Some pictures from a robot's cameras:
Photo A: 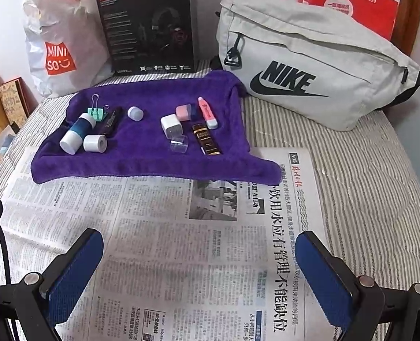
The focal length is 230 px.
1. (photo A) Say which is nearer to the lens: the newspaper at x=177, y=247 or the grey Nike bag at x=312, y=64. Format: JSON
{"answer": "newspaper"}
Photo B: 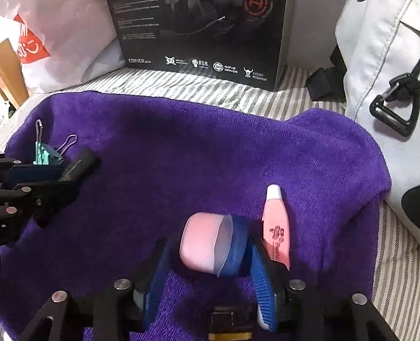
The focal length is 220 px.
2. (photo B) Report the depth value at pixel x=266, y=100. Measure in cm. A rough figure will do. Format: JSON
{"answer_cm": 21}
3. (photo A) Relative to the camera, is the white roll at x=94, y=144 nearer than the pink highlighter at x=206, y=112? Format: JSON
{"answer": true}
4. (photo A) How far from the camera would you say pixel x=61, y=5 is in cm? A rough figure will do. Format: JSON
{"answer_cm": 29}
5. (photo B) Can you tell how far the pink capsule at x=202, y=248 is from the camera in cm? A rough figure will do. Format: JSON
{"answer_cm": 11}
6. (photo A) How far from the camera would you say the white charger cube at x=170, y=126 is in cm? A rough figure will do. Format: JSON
{"answer_cm": 34}
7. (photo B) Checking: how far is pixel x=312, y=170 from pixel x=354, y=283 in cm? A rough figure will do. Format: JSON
{"answer_cm": 8}
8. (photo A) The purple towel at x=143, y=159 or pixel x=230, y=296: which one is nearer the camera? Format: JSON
{"answer": "pixel x=230, y=296"}
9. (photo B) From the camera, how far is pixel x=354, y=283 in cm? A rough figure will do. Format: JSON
{"answer_cm": 8}
